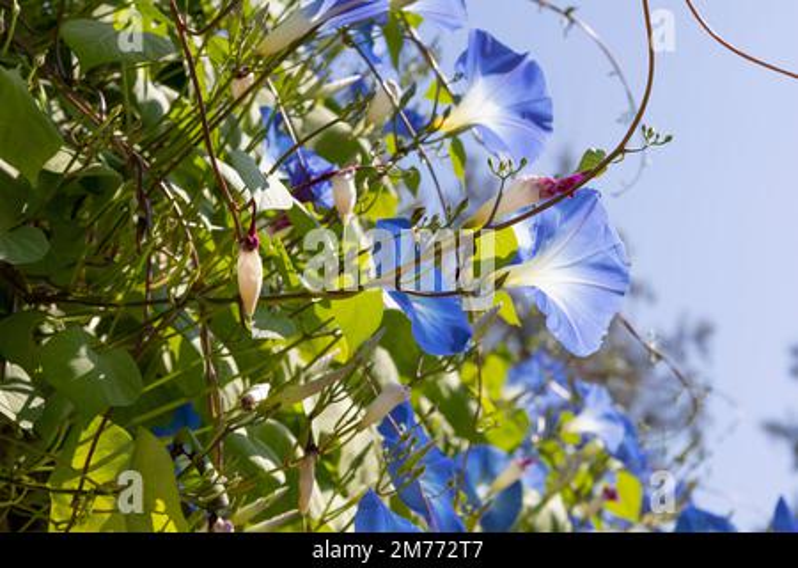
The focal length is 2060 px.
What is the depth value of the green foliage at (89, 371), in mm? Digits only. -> 906
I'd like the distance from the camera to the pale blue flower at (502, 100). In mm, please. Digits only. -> 1074
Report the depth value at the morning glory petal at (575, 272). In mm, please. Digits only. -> 979
